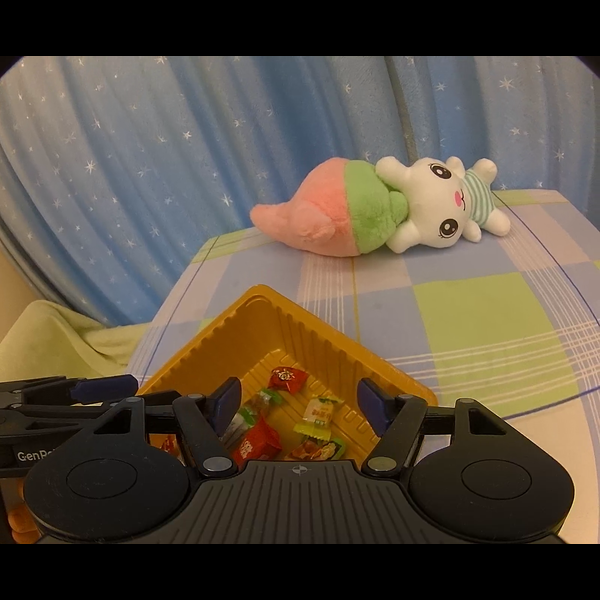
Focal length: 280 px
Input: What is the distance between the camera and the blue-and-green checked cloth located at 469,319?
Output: around 10.0 inches
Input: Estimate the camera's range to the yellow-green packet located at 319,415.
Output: around 8.9 inches
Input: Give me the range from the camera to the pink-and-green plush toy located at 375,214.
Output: around 12.0 inches
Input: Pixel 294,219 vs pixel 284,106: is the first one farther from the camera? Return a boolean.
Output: false
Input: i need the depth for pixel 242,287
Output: around 16.7 inches
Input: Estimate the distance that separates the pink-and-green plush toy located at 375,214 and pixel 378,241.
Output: around 1.4 inches
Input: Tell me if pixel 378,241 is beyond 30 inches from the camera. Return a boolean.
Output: false
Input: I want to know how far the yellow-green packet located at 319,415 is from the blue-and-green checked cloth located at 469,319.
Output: around 7.1 inches
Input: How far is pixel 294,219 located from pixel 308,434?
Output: around 9.6 inches
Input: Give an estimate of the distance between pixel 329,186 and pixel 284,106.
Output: around 12.2 inches
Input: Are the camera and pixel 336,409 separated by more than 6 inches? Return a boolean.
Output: true
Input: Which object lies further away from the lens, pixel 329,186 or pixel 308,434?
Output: pixel 329,186
